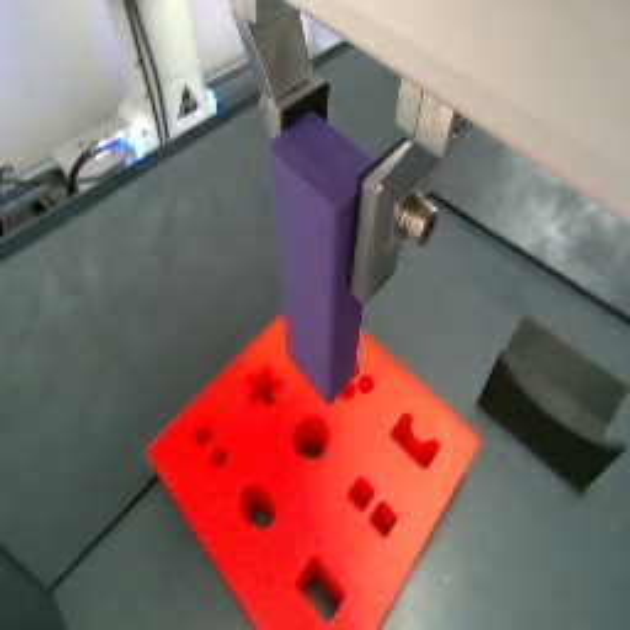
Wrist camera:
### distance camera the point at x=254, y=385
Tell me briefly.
41.1 centimeters.

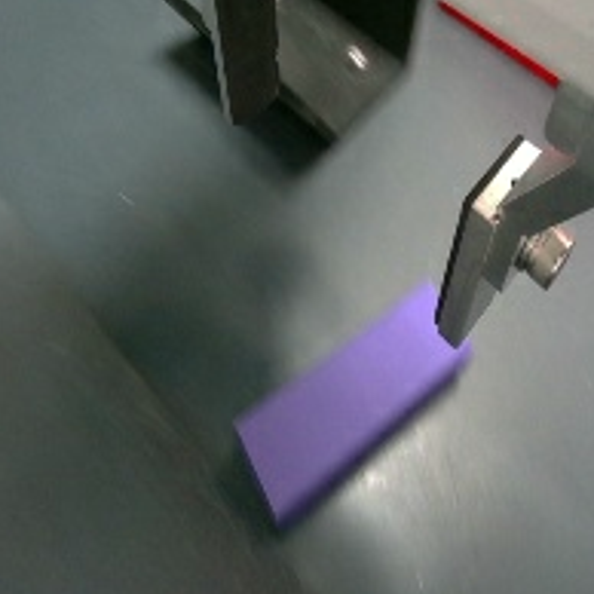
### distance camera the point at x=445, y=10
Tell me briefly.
34.2 centimeters.

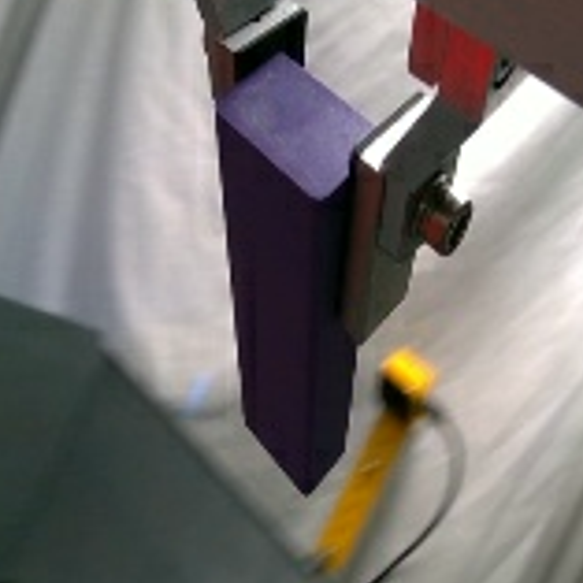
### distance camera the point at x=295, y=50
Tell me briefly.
14.0 centimeters.

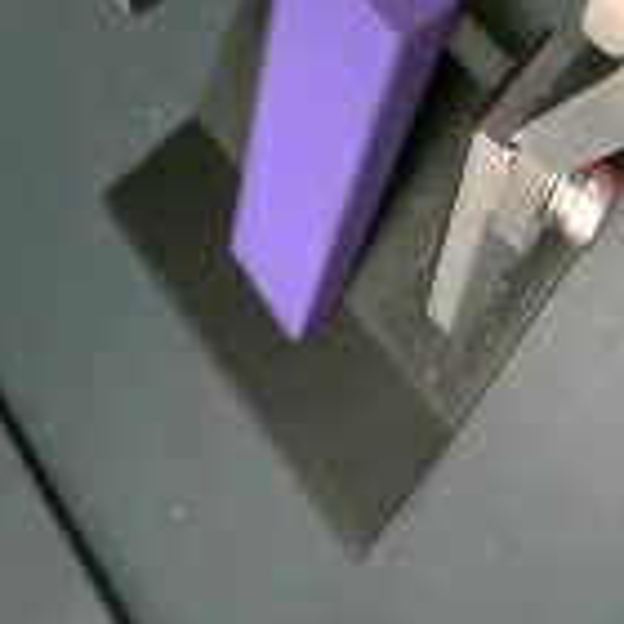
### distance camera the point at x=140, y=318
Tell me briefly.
27.4 centimeters.

